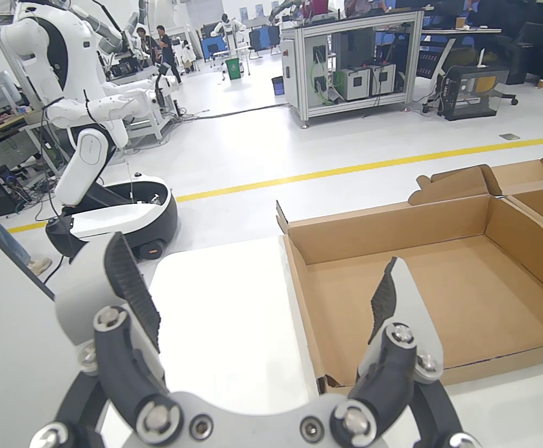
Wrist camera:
How far from the camera would you say the point at x=11, y=92 is? (in metres) Answer: 2.80 metres
Guess how far the point at x=159, y=191 is from the lens. (in metres) Answer: 1.66 metres
Identify the one closer to the camera: the point at x=60, y=158 or the point at x=512, y=17. Answer: the point at x=512, y=17
What is the depth value of the point at x=430, y=444? (in metres) Answer: 0.07 metres
Estimate the distance from the camera to the point at x=497, y=363. (in metres) Answer: 0.22 metres
Can you tell how far the point at x=329, y=267 is from the camera? (in metres) Answer: 0.41 metres
How far do you reckon the point at x=11, y=92 is from the point at x=60, y=158? (in metres) Answer: 0.89 metres
